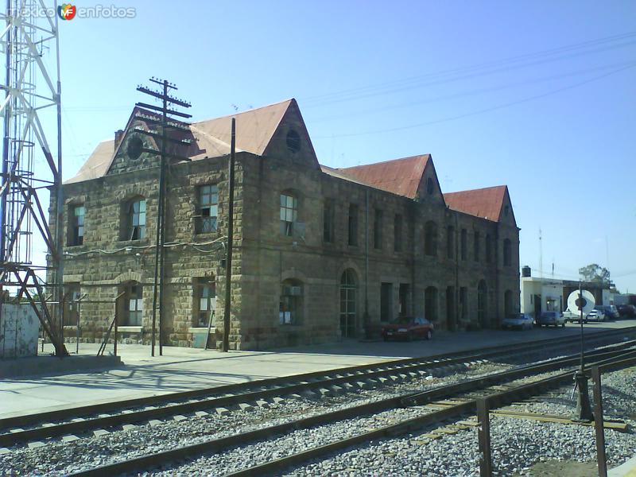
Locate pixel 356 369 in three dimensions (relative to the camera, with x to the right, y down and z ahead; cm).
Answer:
(113, 385, 1739)

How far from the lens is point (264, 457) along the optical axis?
784 centimetres

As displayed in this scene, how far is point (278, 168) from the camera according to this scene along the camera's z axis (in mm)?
26359

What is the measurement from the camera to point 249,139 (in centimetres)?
2720

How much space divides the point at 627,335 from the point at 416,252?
14.4 metres

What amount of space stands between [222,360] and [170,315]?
7176 mm

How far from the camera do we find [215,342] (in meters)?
24.9

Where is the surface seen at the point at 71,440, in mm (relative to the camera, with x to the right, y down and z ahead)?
(-3663, 3012, 8805)

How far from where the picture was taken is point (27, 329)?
17.3m

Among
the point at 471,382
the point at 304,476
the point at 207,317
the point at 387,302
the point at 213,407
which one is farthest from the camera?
the point at 387,302

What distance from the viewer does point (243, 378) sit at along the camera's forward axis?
51.2 feet

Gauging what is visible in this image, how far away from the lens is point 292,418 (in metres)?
10.8

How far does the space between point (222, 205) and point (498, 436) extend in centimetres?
1851

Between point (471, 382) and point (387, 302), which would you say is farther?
point (387, 302)

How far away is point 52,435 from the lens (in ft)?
29.7

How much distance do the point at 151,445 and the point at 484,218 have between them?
42070 mm

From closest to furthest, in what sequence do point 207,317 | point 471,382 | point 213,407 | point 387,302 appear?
point 213,407 < point 471,382 < point 207,317 < point 387,302

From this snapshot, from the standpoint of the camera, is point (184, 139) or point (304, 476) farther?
point (184, 139)

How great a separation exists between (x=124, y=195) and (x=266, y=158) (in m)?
8.05

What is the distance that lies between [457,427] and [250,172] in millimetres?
17259

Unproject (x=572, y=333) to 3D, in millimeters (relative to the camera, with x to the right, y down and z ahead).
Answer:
(17033, 6351, 39531)

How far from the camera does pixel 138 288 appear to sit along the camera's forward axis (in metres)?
28.3

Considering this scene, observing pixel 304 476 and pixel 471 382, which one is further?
pixel 471 382
